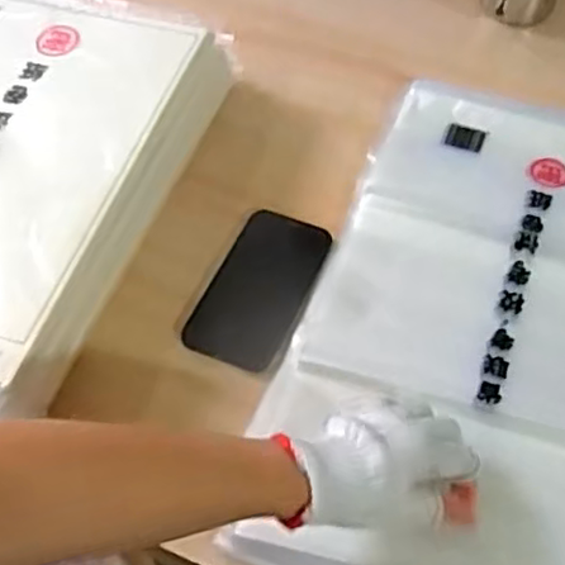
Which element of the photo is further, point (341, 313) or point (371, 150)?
point (371, 150)

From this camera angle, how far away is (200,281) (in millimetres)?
703

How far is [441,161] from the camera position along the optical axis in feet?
2.465

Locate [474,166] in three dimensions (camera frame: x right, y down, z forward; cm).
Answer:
(18.2, -10.9, 74.3)

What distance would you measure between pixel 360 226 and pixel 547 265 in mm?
168

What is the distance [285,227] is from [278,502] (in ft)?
1.021

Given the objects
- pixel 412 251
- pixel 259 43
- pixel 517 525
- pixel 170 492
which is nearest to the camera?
pixel 170 492

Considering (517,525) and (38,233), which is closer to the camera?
(517,525)

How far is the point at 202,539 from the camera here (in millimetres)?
572

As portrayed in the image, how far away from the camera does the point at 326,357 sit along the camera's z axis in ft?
2.085

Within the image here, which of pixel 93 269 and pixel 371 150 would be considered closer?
pixel 93 269

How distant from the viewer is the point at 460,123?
775mm

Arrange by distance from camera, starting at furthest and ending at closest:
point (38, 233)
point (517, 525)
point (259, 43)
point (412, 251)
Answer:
point (259, 43)
point (412, 251)
point (38, 233)
point (517, 525)

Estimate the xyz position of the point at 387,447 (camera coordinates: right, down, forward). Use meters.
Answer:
(0.068, 0.107, 0.508)

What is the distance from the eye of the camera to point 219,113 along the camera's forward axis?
0.810 m

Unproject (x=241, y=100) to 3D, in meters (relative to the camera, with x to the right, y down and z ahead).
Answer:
(-0.040, -0.183, 0.825)

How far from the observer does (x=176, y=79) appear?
72.3 centimetres

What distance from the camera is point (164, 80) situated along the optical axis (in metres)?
0.717

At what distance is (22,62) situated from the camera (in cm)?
74.3

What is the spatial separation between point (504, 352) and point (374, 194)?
0.194 metres

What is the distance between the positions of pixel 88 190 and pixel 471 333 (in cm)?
32.5

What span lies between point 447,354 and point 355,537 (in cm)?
16.4

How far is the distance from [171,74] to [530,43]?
0.392 meters
